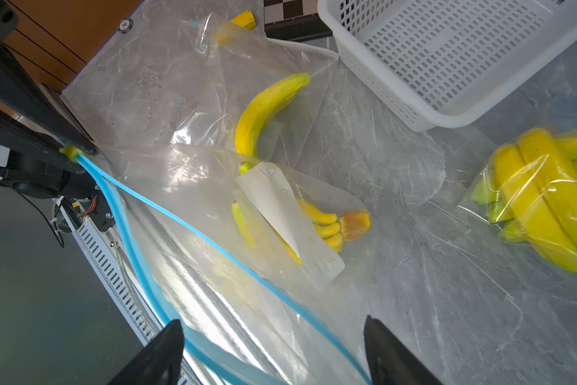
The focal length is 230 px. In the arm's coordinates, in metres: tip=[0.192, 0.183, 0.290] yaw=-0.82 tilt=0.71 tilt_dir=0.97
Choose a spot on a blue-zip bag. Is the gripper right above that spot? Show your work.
Blue-zip bag: at (209, 277)
Going straight down, the gripper lands at: (308, 278)
Gap right in the image ≈ -0.169 m
Gap up in the image ≈ -0.004 m
Image right, in the arm's axes = (cos(yaw), sin(yaw)) = (cos(-0.82), sin(-0.82)) = (0.682, -0.731)
Image up, in the arm's axes = (-sin(yaw), cos(yaw)) = (0.731, 0.682)
Move = gap right · image right + gap up · image up = -0.169 · (0.682, -0.731) + (-0.004) · (0.731, 0.682) = (-0.118, 0.121) m
Target = tip + move = (0.192, 0.183) + (-0.118, 0.121) = (0.074, 0.304) m
Length of the move = √((-0.118)² + 0.121²) = 0.169 m
Lined up (within 0.02 m)? 0.169 ≥ 0.02, so no
